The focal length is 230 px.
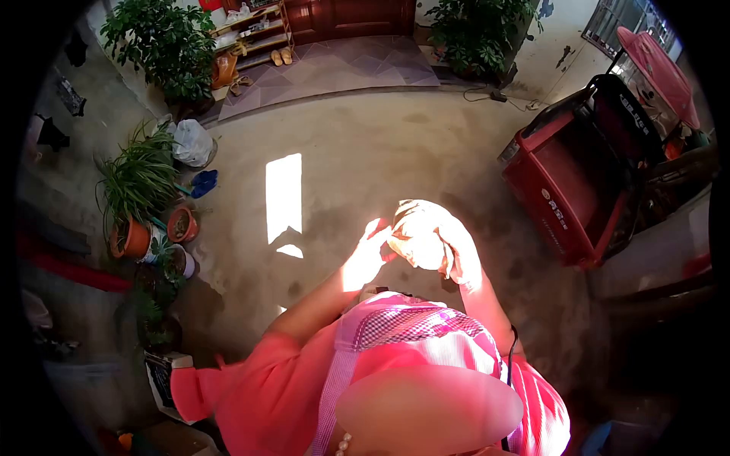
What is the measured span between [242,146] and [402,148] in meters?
1.239

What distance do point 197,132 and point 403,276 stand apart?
1.757 metres

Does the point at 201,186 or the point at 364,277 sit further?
the point at 201,186

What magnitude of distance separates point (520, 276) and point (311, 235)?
133.1 centimetres

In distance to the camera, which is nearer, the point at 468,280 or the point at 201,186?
the point at 468,280

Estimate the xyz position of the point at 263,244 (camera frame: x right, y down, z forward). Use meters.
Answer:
(-0.643, 0.128, 1.328)

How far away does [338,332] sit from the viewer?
268 mm

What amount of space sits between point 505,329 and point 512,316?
1.248m

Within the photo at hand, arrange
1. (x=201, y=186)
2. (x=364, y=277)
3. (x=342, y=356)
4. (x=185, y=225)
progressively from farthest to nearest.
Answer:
(x=201, y=186) → (x=185, y=225) → (x=364, y=277) → (x=342, y=356)

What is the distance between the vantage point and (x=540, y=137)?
892 mm

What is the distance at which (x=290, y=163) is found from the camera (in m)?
1.481

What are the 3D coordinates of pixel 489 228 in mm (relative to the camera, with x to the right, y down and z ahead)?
(791, 34, 1384)

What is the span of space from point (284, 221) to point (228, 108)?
115.7 centimetres

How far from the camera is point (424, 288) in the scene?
1149 mm

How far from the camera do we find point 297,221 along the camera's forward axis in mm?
1376

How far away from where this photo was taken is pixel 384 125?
1686 millimetres

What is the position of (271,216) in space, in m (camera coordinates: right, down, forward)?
(-0.608, -0.044, 1.380)

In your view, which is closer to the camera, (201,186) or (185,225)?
(185,225)

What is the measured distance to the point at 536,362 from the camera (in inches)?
43.27

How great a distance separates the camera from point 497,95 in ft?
5.232

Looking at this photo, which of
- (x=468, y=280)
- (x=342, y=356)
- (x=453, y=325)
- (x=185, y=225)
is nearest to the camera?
(x=342, y=356)

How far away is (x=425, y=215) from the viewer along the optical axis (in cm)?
39.3

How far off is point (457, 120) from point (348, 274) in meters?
1.659
